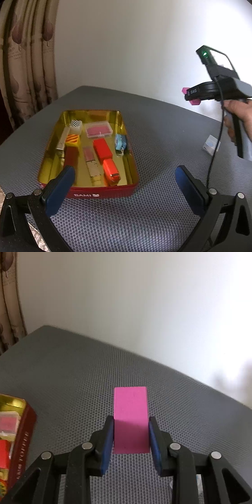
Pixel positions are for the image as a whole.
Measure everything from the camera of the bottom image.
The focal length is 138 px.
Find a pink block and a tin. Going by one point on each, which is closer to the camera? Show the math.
Pink block: pixel (130, 407), depth: about 12.0 cm
Tin: pixel (21, 443), depth: about 16.3 cm
Comparison: 12.0 < 16.3
Closer: pink block
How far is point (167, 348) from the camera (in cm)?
41.5
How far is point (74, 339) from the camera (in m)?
0.41
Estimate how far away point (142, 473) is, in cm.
19.5
